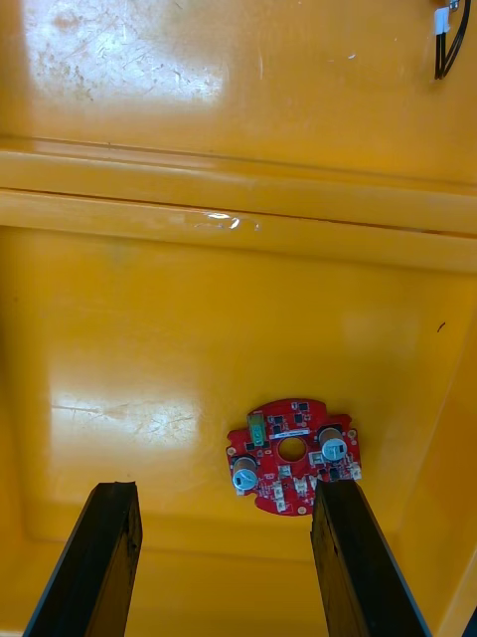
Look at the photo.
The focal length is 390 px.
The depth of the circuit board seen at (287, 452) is 28 cm.
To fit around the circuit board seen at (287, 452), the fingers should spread 9 cm.
